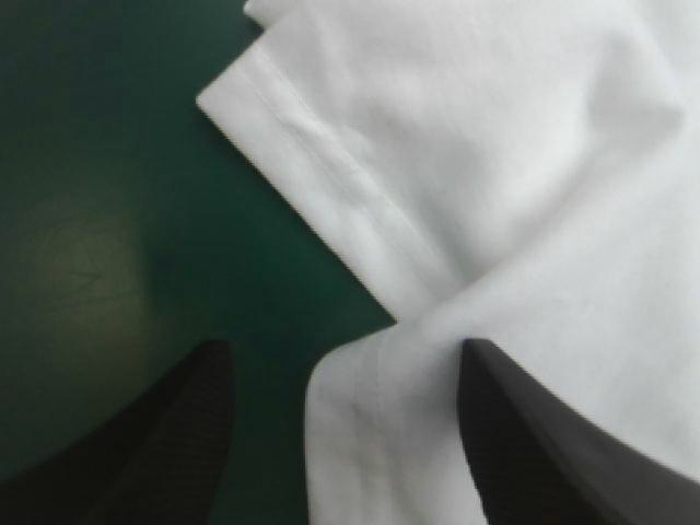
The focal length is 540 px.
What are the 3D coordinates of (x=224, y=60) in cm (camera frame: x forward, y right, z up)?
(12.4, -2.8, 4.0)

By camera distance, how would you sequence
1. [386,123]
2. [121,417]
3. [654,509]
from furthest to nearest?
[386,123] > [121,417] > [654,509]

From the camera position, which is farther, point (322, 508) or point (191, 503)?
point (322, 508)

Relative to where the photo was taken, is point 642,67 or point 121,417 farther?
point 642,67

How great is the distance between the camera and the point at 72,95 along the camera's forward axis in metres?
0.122

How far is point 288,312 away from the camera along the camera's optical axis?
0.447 ft

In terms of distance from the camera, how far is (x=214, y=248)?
13.2 cm

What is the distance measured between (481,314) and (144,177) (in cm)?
8.6

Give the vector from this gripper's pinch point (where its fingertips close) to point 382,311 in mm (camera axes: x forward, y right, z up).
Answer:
(18, 8, 12)

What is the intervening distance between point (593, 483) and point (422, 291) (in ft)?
0.231

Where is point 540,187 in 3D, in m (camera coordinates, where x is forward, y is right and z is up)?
(0.129, 0.046, 0.011)

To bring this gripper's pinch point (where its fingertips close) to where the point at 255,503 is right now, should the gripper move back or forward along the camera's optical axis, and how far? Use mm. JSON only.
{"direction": "forward", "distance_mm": 26}

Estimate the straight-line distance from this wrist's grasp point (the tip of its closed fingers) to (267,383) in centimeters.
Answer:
3.0

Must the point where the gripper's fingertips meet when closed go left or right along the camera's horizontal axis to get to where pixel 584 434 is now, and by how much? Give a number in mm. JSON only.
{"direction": "right", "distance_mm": 33}

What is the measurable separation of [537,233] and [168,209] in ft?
0.289

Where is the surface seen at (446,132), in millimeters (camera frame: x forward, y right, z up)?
(124, 23, 24)

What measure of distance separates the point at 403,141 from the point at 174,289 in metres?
0.066

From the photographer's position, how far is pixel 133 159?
12.6 centimetres

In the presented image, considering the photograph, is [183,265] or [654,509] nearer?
[654,509]

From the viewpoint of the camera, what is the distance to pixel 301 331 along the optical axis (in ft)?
0.451

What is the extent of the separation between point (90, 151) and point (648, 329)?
14.3 centimetres

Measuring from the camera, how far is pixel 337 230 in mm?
130

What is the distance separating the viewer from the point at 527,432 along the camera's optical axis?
0.082 meters

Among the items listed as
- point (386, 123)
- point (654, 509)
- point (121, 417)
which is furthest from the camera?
point (386, 123)

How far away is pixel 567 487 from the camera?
0.223 ft

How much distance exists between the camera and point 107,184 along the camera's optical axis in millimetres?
127

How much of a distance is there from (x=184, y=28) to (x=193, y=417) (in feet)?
0.274
